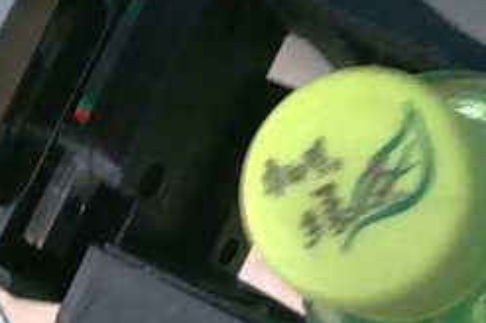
[INFO] the cap located at <374, 197> width, estimated: 3.2 cm
[INFO] distance camera to the green bottle located at <471, 233>: 8.6 cm
